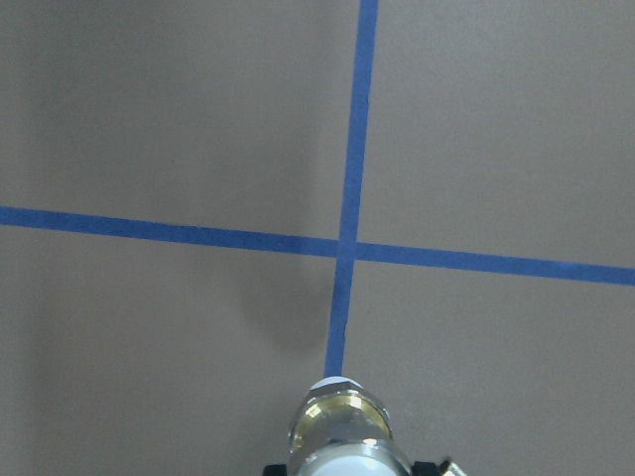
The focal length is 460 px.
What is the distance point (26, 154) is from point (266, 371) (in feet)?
0.57

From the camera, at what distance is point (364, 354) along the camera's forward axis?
0.850 ft

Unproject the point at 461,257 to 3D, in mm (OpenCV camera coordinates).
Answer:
(80, 10, 257)

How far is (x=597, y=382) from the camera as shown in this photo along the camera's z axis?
26.6 centimetres

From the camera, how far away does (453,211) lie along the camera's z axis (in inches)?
10.01

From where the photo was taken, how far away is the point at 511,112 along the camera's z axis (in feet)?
0.82

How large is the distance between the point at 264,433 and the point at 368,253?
11.8cm

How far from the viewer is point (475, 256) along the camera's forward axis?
257 mm

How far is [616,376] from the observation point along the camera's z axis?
26.7cm

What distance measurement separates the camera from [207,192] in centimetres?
24.8

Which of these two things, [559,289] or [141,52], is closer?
[141,52]

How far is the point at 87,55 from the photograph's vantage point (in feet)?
0.79

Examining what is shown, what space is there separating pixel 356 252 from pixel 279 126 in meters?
0.08

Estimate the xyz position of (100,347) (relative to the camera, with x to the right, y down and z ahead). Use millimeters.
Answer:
(-119, 59, 253)

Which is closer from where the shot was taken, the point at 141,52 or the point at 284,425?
the point at 141,52

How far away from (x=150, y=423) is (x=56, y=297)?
87mm

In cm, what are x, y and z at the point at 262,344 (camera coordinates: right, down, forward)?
(-3.1, 5.8, 25.6)

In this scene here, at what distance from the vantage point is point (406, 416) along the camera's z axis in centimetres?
26.3

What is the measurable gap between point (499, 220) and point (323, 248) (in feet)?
0.32

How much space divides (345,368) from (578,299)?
13.8cm
